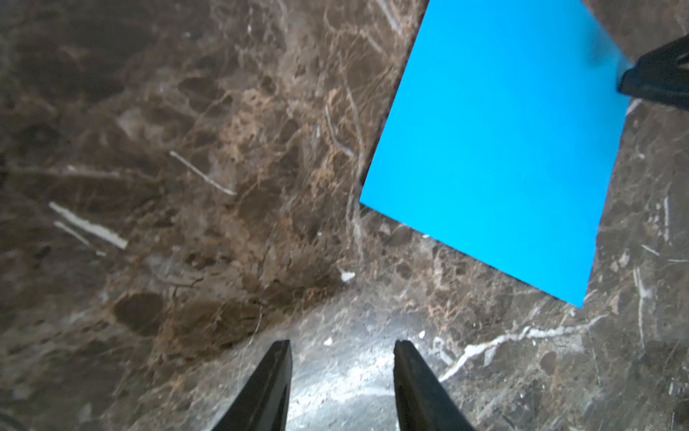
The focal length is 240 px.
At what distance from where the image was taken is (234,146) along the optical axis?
4.04 inches

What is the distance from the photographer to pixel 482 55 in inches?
5.71

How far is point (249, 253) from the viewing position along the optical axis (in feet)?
0.347

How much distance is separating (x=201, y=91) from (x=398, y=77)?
9.4 centimetres

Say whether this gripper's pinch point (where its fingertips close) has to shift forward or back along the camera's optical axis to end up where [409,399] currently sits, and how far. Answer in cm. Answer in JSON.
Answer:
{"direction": "back", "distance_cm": 1.8}

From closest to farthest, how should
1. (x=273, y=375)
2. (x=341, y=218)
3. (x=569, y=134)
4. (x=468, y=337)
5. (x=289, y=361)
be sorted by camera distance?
(x=273, y=375) → (x=289, y=361) → (x=341, y=218) → (x=468, y=337) → (x=569, y=134)

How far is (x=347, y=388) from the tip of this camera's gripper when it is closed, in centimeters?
4.2

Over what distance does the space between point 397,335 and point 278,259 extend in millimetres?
76

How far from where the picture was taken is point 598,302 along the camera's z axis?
18.9 cm

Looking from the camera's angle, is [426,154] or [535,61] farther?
[535,61]

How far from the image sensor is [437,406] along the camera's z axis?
63mm

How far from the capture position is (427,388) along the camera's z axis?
6.9cm

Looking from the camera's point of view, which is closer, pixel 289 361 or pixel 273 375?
pixel 273 375

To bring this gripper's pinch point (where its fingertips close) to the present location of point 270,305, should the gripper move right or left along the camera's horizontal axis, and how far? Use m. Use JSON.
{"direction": "left", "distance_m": 0.032}

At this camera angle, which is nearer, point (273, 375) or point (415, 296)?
point (273, 375)

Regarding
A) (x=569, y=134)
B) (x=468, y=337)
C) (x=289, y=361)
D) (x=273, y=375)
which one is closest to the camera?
(x=273, y=375)

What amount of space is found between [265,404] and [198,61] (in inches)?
4.63

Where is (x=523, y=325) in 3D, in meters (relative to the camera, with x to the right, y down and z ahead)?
(0.123, 0.069, 0.163)

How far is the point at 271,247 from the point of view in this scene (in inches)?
4.28

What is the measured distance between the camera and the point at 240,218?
0.342ft

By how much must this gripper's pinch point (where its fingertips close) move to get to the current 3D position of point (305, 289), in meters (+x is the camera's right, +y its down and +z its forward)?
(-0.017, -0.018, 0.019)

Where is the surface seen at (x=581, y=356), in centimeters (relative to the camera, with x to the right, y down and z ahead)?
(18.4, 10.1, 18.4)

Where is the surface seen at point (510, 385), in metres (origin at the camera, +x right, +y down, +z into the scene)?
(0.113, 0.106, 0.160)

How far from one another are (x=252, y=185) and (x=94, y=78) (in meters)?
0.064

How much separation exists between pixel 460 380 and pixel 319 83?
176 mm

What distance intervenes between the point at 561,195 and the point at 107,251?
0.259 metres

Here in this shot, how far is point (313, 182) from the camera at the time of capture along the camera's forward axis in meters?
0.114
